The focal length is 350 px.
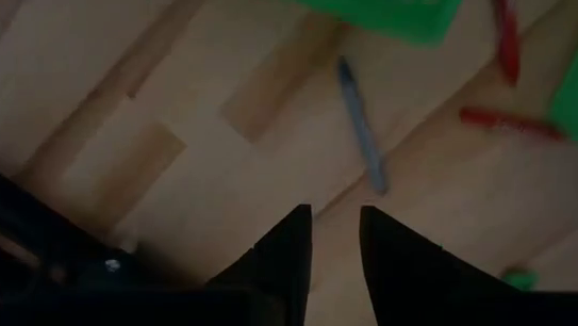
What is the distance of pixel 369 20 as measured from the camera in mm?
138

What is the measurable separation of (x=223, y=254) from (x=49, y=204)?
0.123 metres

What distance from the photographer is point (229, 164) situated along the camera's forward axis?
226mm

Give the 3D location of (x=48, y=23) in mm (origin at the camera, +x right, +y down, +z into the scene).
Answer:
(-134, -77, 199)

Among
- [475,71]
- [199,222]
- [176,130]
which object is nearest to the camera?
[475,71]

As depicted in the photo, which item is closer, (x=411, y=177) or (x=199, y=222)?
(x=411, y=177)

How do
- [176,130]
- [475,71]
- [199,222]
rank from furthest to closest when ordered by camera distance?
1. [199,222]
2. [176,130]
3. [475,71]

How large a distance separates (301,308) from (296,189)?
0.153 m

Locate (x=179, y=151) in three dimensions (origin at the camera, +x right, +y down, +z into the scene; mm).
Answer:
(-70, -7, 224)

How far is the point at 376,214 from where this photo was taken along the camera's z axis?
0.318 feet

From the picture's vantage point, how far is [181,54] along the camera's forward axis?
201mm

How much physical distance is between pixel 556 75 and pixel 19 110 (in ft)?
1.060

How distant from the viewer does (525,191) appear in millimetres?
221

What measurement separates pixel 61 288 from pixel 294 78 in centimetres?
21.0

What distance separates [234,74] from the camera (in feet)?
0.667

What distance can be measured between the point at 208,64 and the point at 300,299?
16.3 centimetres

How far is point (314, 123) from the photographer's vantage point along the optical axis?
8.34 inches

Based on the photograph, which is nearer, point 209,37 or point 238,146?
point 209,37

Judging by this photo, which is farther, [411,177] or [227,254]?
[227,254]

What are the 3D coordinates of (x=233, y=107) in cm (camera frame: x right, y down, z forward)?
(-3.3, -3.4, 21.1)

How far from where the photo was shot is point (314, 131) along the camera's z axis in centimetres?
21.4

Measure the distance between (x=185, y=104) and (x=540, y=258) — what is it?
271 millimetres

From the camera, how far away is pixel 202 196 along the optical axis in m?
0.236
